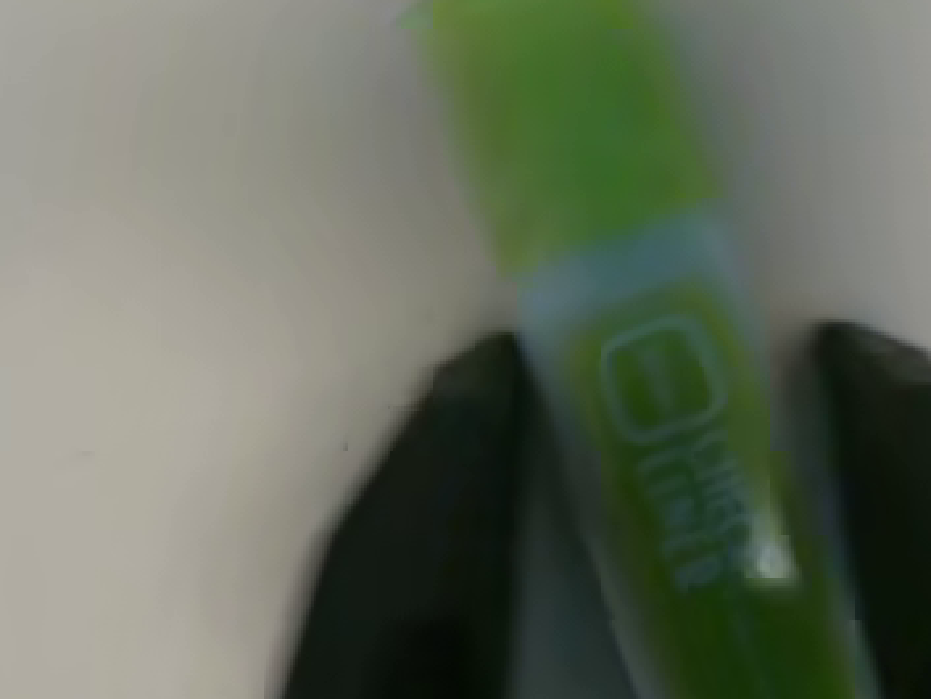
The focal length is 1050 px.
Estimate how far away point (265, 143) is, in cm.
11.7
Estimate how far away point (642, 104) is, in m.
0.10
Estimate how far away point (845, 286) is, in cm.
11.2
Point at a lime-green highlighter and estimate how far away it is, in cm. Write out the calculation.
Location: (586, 164)
Edges: (549, 405), (755, 337)
Span in the image = sqrt((755 - 549)**2 + (405 - 337)**2) = 217 px
True span ~ 2.1 cm
Depth = focal length * true span / span in the image = 1050 * 2.1 / 217 = 10.2 cm
